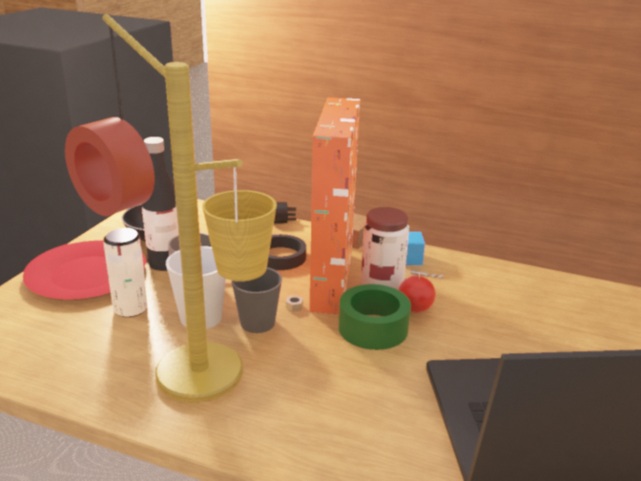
**Question:** Estimate the camera's range to the charger near [283, 213].
**Answer:** ~132.6 centimetres

**Question:** Estimate the camera's range to the point at [541, 443].
**Answer:** ~71.0 centimetres

**Question:** Estimate the camera's range to the nut near [294, 303].
**Answer:** ~106.9 centimetres

**Question:** Estimate the camera's range to the point at [517, 251].
**Answer:** ~152.9 centimetres

